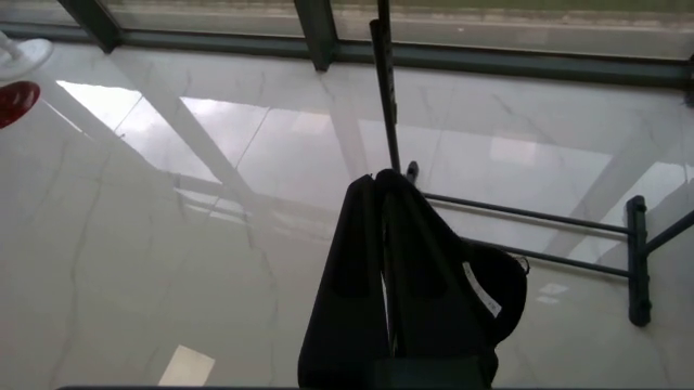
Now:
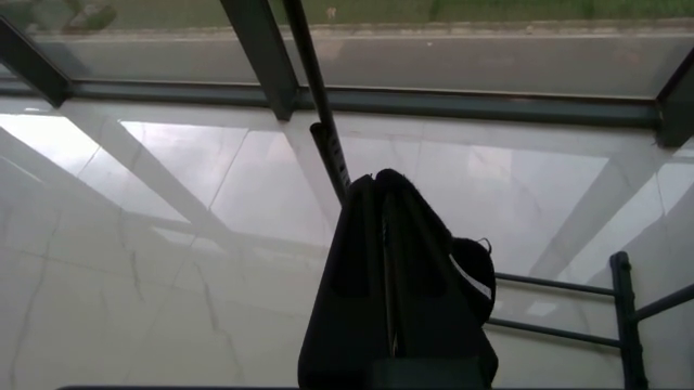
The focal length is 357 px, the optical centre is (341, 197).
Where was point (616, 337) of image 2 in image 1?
[625, 268]
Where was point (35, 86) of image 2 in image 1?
[93, 33]
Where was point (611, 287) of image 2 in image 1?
[625, 226]
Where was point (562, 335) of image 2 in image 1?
[575, 266]
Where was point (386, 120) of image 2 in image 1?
[419, 75]
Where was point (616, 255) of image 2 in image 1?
[633, 199]
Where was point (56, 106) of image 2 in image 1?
[107, 53]
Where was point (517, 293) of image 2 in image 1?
[535, 230]
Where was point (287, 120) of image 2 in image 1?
[325, 71]
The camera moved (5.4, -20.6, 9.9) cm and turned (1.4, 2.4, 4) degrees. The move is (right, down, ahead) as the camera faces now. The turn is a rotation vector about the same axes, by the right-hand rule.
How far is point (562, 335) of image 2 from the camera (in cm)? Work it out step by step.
In image 1: (575, 266)
Lens distortion: small
Without the rotation = (575, 266) rotated by (-1.4, -2.4, -4) degrees = (560, 257)
Disparity in y = 257 - 335 = -78 px
Pixels from centre = 257 - 197 = 60 px
Depth = (focal length * move down - pixels from centre * move ahead) / disparity = (357 * (-20.6) - 60 * 9.9) / (-78) = (-7354.2 - 594) / (-78) = -7948.2 / (-78) = 101.9 cm
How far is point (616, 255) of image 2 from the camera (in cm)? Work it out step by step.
In image 1: (633, 199)
Lens distortion: small
Without the rotation = (633, 199) rotated by (-1.4, -2.4, -4) degrees = (609, 188)
Disparity in y = 188 - 255 = -67 px
Pixels from centre = 188 - 197 = -9 px
Depth = (focal length * move down - pixels from centre * move ahead) / disparity = (357 * (-20.6) - (-9) * 9.9) / (-67) = (-7354.2 - (-89.1)) / (-67) = -7265.1 / (-67) = 108.4 cm
